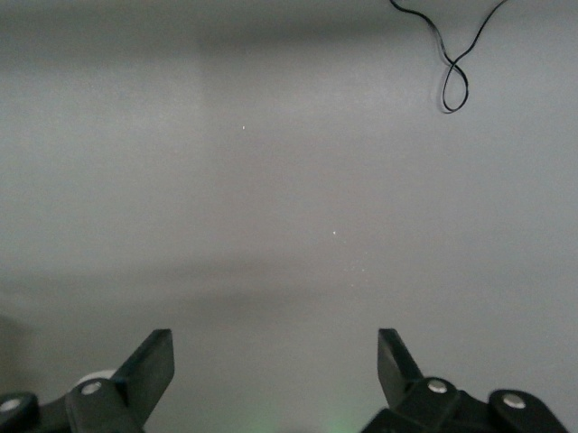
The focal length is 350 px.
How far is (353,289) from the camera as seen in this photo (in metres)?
0.629

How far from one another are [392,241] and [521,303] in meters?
0.267

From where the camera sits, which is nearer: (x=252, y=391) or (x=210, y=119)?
(x=210, y=119)

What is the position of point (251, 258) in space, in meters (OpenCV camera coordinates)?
(-0.071, 0.072, 0.621)

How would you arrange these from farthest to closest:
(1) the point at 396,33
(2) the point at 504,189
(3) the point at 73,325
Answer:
1. (3) the point at 73,325
2. (2) the point at 504,189
3. (1) the point at 396,33

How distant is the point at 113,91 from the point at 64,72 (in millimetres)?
84

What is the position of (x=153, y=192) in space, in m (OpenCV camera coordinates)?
(-0.237, -0.044, 0.602)

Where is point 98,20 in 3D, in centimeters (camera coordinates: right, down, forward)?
(-30.6, -31.5, 55.1)

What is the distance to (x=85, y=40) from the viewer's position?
55.7cm

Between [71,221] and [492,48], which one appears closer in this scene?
[492,48]

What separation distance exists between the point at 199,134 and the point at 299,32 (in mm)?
229

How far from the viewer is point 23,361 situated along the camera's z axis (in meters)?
0.673

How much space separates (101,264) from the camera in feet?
2.069

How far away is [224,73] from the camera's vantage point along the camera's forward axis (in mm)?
562

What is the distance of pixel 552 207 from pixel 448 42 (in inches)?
12.95

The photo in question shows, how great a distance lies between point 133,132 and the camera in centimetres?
58.3

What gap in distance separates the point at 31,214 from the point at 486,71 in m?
0.809

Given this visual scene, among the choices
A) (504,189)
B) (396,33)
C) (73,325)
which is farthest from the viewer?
(73,325)

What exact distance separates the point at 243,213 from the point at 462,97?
408 mm

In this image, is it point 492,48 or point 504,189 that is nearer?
point 492,48

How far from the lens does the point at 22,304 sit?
64.9 cm

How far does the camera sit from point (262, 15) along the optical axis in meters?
0.545

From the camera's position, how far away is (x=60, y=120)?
0.582 m
